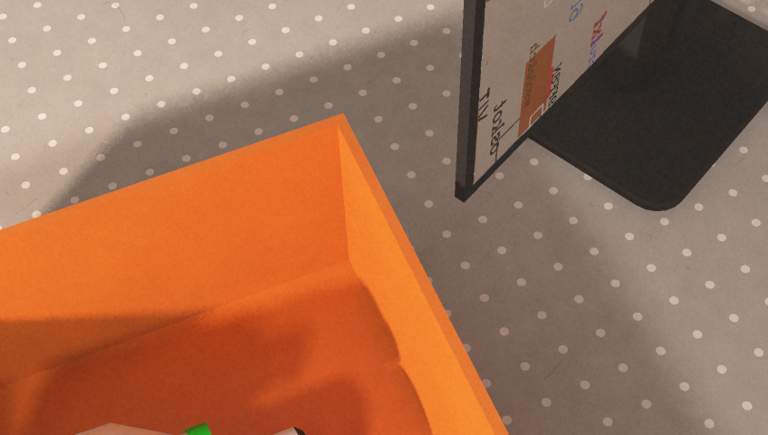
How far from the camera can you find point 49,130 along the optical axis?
1.004 metres

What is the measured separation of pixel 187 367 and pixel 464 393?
25.8 cm

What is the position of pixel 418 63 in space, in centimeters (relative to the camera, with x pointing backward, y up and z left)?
(-103.6, 13.2, -3.0)

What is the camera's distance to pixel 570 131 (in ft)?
3.210

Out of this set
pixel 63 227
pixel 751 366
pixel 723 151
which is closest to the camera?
pixel 63 227

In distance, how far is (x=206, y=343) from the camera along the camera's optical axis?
0.885m

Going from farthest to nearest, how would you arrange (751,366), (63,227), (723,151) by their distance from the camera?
(723,151), (751,366), (63,227)

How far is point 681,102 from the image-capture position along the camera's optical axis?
3.257 feet

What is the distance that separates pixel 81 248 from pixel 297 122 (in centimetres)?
27.3

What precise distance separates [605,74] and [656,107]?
50 millimetres

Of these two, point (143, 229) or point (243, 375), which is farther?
point (243, 375)

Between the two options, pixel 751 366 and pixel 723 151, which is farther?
pixel 723 151

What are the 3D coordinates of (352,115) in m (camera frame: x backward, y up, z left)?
(-1.006, 0.085, 0.026)

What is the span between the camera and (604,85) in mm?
1005

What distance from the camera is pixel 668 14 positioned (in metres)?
0.966

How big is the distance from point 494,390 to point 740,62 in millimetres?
370

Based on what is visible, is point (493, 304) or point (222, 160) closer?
point (222, 160)

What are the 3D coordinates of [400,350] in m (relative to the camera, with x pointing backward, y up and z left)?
(-0.847, -0.093, -0.012)

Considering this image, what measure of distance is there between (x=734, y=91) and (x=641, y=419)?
1.014 feet

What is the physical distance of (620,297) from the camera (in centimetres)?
90.3

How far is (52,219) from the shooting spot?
2.453 ft

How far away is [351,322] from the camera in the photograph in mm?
893

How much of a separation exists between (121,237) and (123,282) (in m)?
0.051
